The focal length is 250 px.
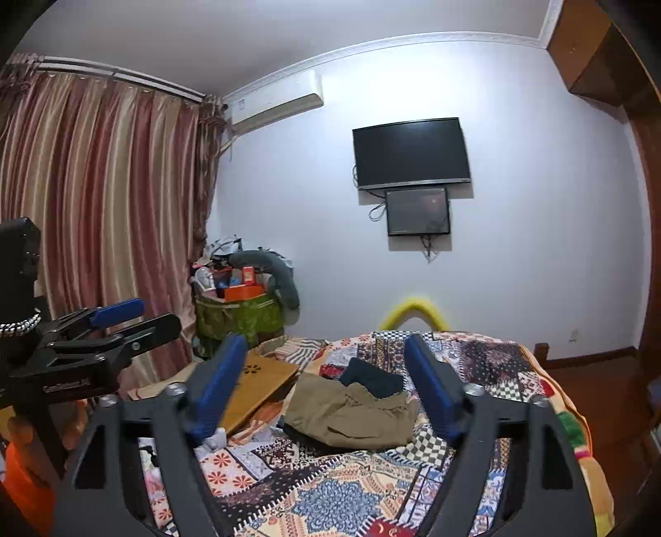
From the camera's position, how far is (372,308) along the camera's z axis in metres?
1.731

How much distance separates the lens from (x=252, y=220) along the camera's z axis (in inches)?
80.75

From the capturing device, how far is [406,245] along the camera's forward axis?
1574 millimetres

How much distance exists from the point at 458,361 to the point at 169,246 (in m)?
1.948

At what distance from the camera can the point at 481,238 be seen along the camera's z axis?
135.8 cm

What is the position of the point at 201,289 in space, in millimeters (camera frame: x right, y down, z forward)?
(-921, 119, 1779)

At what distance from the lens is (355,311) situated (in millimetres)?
1782

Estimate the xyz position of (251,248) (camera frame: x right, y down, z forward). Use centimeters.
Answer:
(-60.1, -21.8, 208.9)

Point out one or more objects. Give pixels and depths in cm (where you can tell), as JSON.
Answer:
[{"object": "wooden lap board", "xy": [256, 388], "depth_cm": 80.4}, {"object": "curtain", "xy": [103, 207]}]

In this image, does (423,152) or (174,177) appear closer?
(423,152)

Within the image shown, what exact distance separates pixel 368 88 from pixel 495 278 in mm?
1575

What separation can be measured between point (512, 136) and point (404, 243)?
3.564ft

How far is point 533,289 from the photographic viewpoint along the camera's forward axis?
1237mm

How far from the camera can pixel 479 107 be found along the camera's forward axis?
1.183 m

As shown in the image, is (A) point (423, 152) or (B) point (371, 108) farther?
(B) point (371, 108)

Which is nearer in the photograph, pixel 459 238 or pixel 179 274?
pixel 459 238

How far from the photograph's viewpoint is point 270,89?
165.3 centimetres

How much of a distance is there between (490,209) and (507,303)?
0.613m
